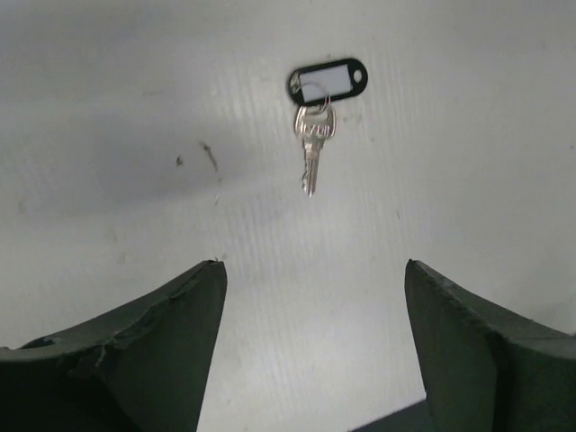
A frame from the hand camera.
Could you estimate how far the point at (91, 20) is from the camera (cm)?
18.4

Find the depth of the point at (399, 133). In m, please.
0.234

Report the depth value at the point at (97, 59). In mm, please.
188

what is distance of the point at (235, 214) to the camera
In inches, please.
8.8

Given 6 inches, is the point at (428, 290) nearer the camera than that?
Yes

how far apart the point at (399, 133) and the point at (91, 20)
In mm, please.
169

